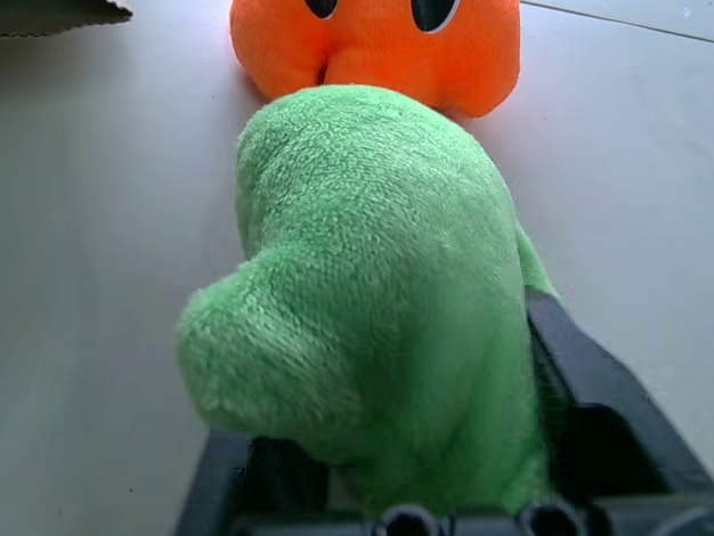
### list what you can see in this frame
A green fuzzy plush, an orange plush with black and white eyes, a bit of cardboard at the top left, and the dark gripper on a pale surface.

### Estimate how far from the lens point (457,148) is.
approximately 7.6 cm

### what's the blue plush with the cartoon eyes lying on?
it's orange, not blue; on a pale grey surface

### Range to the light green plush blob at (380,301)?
approximately 5.5 cm

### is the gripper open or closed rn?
It's open, with the jaws apart on either side of the green plush.

